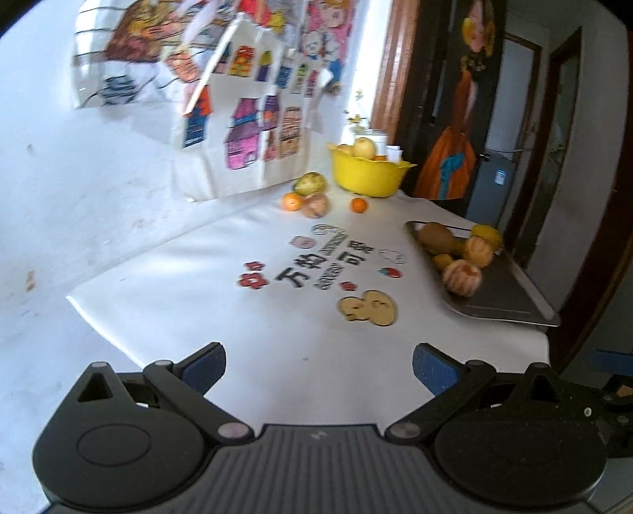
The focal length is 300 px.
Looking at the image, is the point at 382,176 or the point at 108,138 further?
the point at 382,176

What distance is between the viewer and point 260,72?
1.159ft

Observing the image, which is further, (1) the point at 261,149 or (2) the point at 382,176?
(2) the point at 382,176

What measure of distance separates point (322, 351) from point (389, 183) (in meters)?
0.51

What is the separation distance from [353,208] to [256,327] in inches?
15.08

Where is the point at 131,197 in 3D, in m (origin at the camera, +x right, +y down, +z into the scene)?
(-0.208, -0.086, 0.269)

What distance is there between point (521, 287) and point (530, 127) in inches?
93.80

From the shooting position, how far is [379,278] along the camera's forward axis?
361 mm

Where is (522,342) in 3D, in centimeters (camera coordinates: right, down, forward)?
(24.4, 8.1, 28.5)

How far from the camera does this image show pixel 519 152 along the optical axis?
192.3cm

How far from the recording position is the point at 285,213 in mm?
495

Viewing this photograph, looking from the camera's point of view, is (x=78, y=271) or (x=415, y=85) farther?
(x=415, y=85)

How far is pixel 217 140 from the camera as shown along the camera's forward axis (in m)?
0.35

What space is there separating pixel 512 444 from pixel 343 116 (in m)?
0.77

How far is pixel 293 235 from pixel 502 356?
320 mm

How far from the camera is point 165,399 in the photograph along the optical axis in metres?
0.07

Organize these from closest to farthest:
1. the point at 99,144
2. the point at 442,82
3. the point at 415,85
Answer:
1. the point at 99,144
2. the point at 415,85
3. the point at 442,82

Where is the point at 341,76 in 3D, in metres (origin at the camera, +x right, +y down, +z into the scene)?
(0.054, -0.492, 0.604)

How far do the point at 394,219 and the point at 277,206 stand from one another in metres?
0.23

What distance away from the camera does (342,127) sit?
0.71 m

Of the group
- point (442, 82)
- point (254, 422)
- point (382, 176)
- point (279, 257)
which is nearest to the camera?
point (254, 422)

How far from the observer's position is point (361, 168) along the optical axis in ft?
2.00

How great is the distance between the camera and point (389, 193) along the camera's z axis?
2.199 ft
